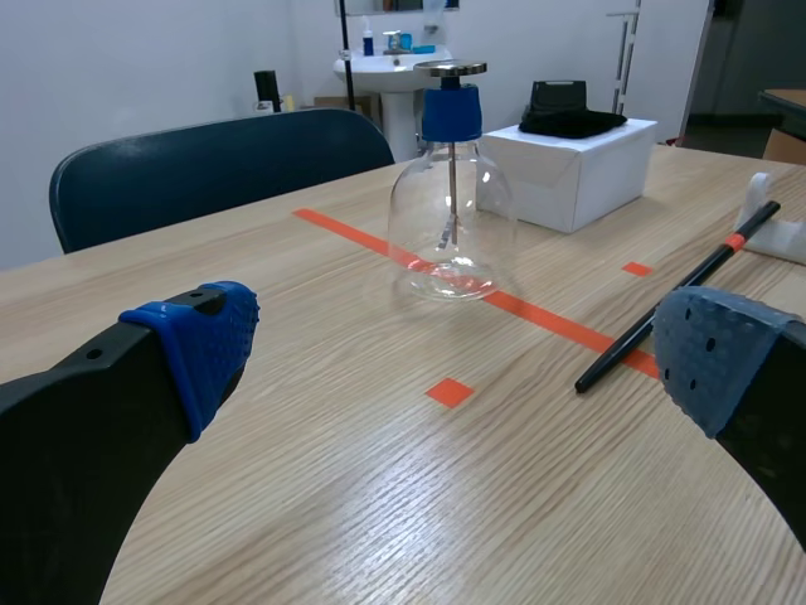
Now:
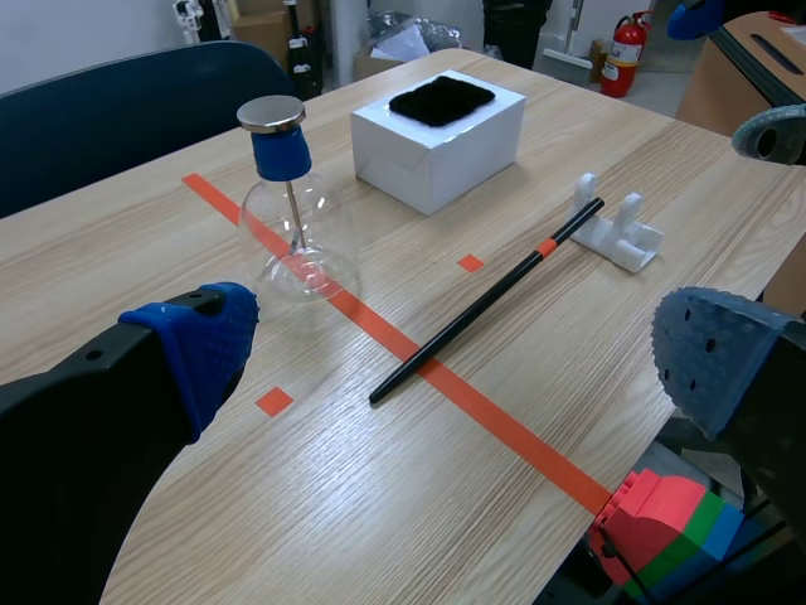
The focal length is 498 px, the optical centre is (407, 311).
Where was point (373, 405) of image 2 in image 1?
[581, 394]
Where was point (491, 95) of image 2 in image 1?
[623, 119]
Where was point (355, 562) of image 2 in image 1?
[642, 587]
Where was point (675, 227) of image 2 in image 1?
out of view
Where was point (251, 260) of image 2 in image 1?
[402, 244]
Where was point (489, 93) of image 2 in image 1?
[621, 117]
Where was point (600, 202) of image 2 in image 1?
[774, 205]
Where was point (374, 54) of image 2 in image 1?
hidden
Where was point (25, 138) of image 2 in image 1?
[142, 174]
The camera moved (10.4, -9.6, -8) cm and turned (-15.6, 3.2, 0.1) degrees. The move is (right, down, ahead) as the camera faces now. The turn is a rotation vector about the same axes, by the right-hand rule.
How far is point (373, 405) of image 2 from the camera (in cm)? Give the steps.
Match in image 1: (581, 394)
Lens distortion: small
Without the rotation = (581, 394) rotated by (15.6, -3.2, -0.1) degrees = (549, 257)
Parallax in x = 549 - 373 = 176 px
Pixels from centre = 549 - 407 = 142 px
Depth = (focal length * move right - pixels from centre * move ahead) / parallax = (498 * 10.4 - 142 * (-8)) / 176 = (5179.2 - (-1136)) / 176 = 6315.2 / 176 = 35.9 cm
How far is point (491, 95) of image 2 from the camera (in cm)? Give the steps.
Match in image 1: (623, 119)
Lens distortion: small
Without the rotation = (623, 119) rotated by (15.6, -3.2, -0.1) degrees = (622, -53)
Parallax in y = -53 - 95 = -148 px
Pixels from centre = -53 - 311 = -364 px
Depth = (focal length * move down - pixels from centre * move ahead) / parallax = (498 * (-9.6) - (-364) * (-8)) / (-148) = (-4780.8 - 2912) / (-148) = -7692.8 / (-148) = 52.0 cm
